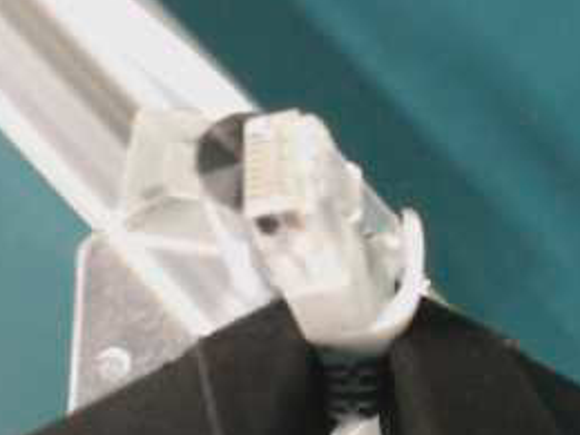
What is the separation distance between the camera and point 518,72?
23.7 cm

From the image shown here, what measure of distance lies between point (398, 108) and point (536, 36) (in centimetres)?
2.6

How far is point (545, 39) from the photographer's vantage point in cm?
23.8

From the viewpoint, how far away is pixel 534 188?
0.758 feet

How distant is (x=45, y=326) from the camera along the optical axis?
23.0cm

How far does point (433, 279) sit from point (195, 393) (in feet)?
0.413

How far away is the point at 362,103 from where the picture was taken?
237 millimetres

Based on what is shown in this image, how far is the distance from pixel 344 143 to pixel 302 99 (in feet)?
0.034

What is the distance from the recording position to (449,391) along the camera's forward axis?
4.34 inches

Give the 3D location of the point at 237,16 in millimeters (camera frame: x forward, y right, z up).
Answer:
(243, -9, 33)

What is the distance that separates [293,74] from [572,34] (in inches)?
1.82

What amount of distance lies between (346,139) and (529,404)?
0.133m

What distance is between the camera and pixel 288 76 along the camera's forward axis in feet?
0.785

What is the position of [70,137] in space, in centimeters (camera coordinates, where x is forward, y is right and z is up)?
(22.9, -3.4, 1.2)

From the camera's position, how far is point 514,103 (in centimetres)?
23.5

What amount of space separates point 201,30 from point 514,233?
6.2 cm

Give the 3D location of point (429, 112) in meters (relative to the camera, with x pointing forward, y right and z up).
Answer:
(0.236, 0.023, 0.017)

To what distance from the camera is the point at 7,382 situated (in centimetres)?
22.8
